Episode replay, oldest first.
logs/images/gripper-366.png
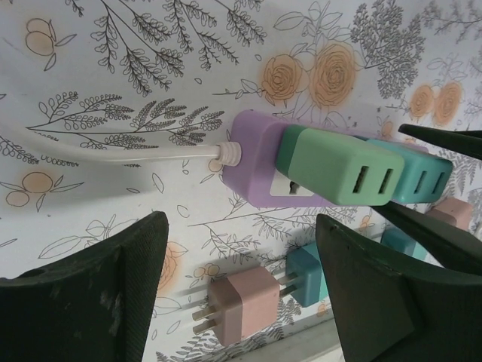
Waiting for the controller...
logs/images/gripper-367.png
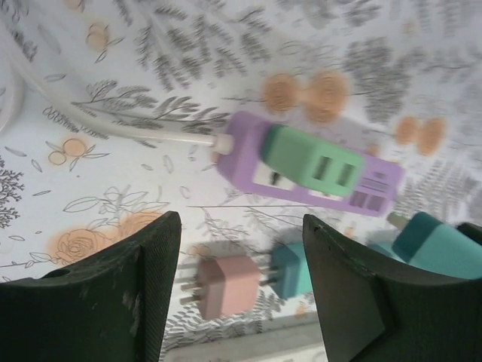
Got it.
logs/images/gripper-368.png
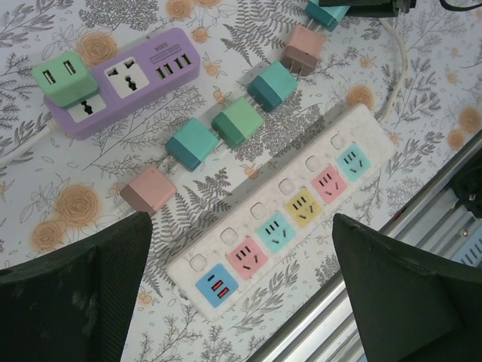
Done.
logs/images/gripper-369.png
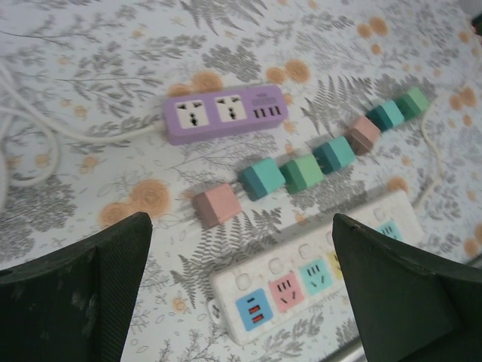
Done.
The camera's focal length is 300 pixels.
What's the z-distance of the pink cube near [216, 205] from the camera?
33.5 cm.
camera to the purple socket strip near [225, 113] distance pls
36.3 cm.
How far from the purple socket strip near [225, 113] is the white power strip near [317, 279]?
22.7 cm.
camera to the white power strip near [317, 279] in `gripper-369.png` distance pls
34.6 cm.
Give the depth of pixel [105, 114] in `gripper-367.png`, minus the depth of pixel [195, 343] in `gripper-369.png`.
-14.7 cm.
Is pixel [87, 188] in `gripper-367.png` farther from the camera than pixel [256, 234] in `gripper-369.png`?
Nope.
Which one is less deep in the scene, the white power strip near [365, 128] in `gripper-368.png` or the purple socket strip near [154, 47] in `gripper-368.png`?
The purple socket strip.
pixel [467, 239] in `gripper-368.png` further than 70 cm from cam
Nope.
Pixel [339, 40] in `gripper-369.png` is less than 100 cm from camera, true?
Yep.
